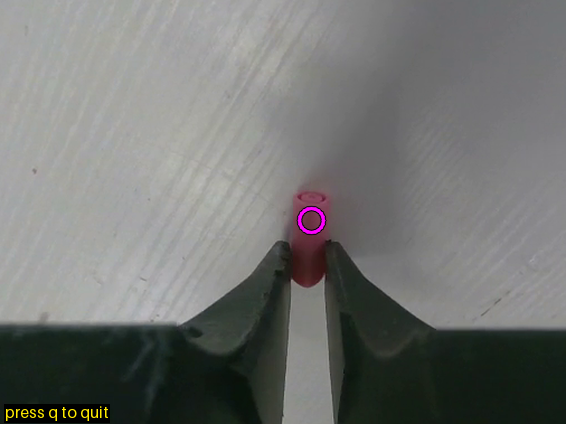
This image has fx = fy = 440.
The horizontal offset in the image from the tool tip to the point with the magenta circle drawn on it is 0.1 cm right.
